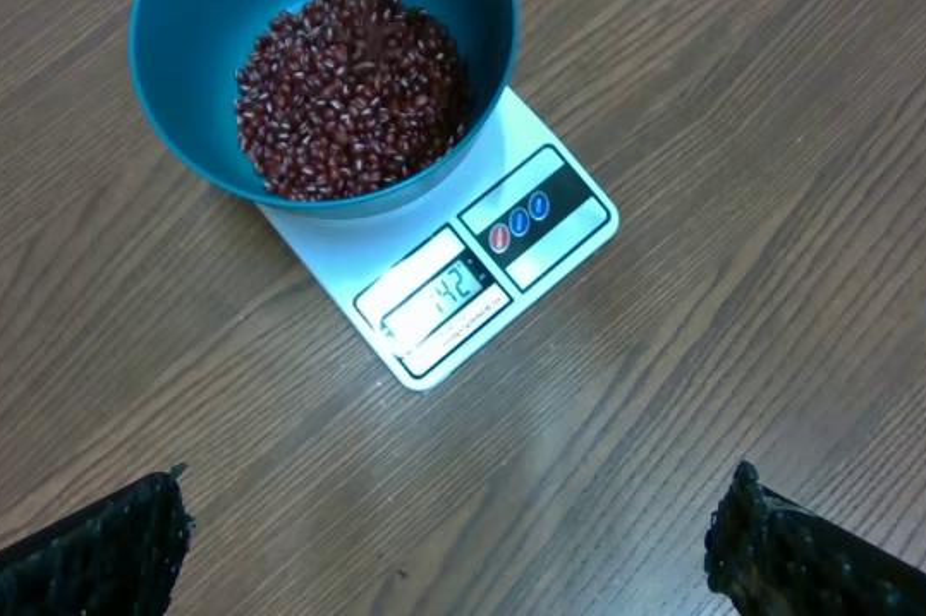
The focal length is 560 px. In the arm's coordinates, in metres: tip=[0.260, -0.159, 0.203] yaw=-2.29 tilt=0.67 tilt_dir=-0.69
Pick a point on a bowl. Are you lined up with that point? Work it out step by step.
Bowl: pixel (182, 110)
Where the gripper would land if it went straight down: (464, 453)
Gap right in the picture ≈ -0.129 m
Gap up in the picture ≈ 0.154 m
Picture right, in the arm's axes = (cos(yaw), sin(yaw)) = (cos(-2.29), sin(-2.29)) = (-0.659, -0.752)
Picture up, in the arm's axes = (-sin(yaw), cos(yaw)) = (0.752, -0.659)
Move = gap right × picture right + gap up × picture up = -0.129 × (-0.659, -0.752) + 0.154 × (0.752, -0.659) = (0.201, -0.004) m
Goal = tip + move = (0.260, -0.159) + (0.201, -0.004) = (0.461, -0.163) m
Distance to move = √(0.201² + (-0.004)²) = 0.201 m
Lined up (within 0.02 m)? 0.201 ≥ 0.02, so no
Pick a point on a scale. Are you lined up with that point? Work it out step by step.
Scale: pixel (552, 230)
Where the gripper would land if it went straight down: (464, 453)
Gap right in the picture ≈ 0.047 m
Gap up in the picture ≈ 0.119 m
Picture right, in the arm's axes = (cos(yaw), sin(yaw)) = (cos(-2.29), sin(-2.29)) = (-0.659, -0.752)
Picture up, in the arm's axes = (-sin(yaw), cos(yaw)) = (0.752, -0.659)
Move = gap right × picture right + gap up × picture up = 0.047 × (-0.659, -0.752) + 0.119 × (0.752, -0.659) = (0.059, -0.114) m
Goal = tip + move = (0.260, -0.159) + (0.059, -0.114) = (0.319, -0.273) m
Distance to move = √(0.059² + (-0.114)²) = 0.128 m
Lined up (within 0.02 m)? 0.128 ≥ 0.02, so no
